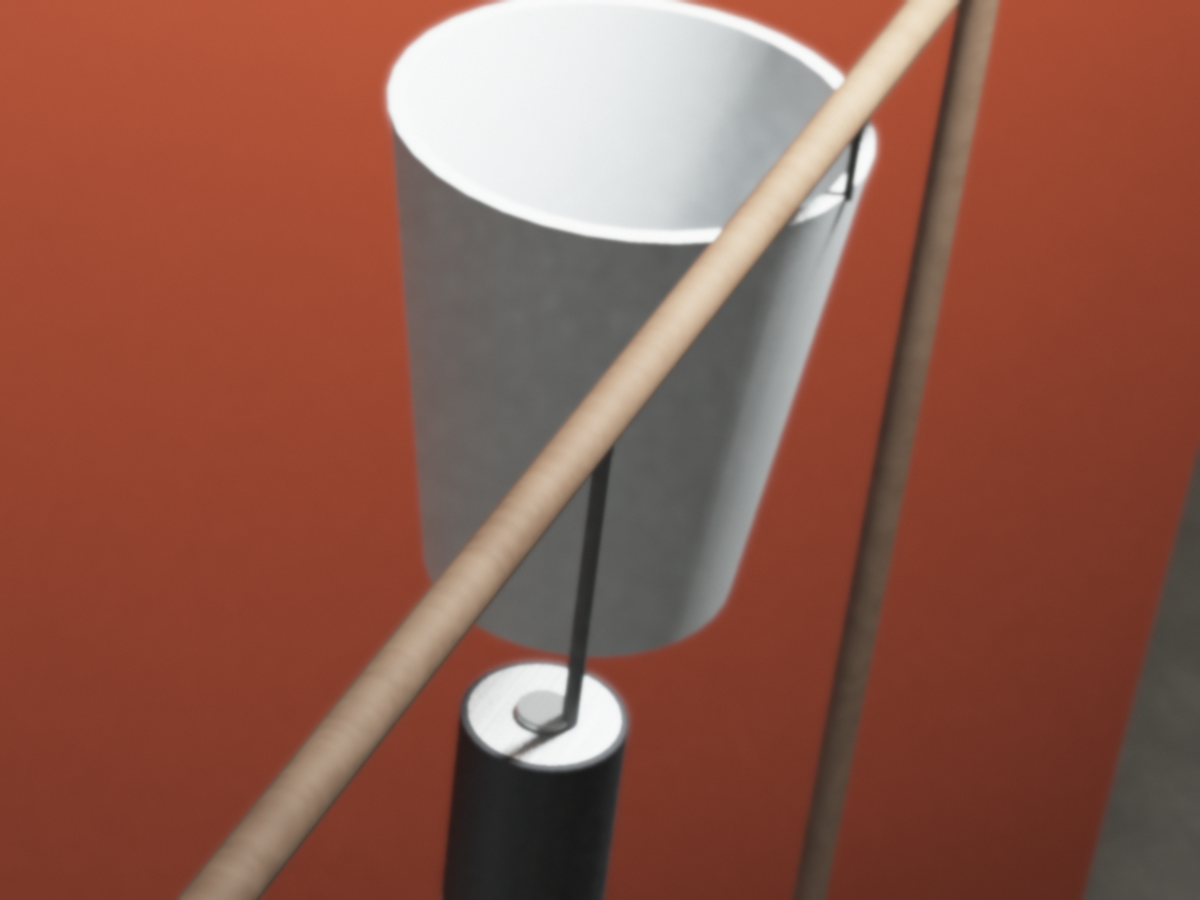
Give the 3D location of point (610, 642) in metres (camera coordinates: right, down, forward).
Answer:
(0.002, 0.036, 0.618)

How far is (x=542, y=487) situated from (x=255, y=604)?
0.474 metres

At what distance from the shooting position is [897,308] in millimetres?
946

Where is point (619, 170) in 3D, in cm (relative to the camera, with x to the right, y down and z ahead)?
(0.4, -5.3, 63.5)

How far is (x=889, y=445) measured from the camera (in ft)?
2.220

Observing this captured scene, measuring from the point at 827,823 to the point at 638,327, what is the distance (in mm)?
204

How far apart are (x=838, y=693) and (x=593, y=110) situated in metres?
0.154

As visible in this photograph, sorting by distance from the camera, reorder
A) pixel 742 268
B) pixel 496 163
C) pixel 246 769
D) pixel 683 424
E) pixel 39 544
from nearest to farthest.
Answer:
pixel 742 268, pixel 683 424, pixel 496 163, pixel 39 544, pixel 246 769

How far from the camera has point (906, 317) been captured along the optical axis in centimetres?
66.0

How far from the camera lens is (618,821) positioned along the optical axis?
3.363ft

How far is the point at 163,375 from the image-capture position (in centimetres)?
85.8

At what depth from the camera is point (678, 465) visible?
590 mm

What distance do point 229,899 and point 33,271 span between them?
1.521ft

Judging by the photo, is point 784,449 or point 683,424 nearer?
point 683,424

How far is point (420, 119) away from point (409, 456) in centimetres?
31.4

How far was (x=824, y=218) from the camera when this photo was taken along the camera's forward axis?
568 mm

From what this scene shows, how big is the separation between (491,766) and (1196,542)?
1900 mm

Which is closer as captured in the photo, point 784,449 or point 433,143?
point 433,143

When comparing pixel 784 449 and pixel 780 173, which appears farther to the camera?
pixel 784 449

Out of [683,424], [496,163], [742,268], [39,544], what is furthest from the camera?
[39,544]

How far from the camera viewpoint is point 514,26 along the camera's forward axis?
2.016ft

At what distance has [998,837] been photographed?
1103 millimetres

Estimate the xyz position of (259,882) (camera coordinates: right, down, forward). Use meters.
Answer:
(-0.039, 0.050, 0.386)
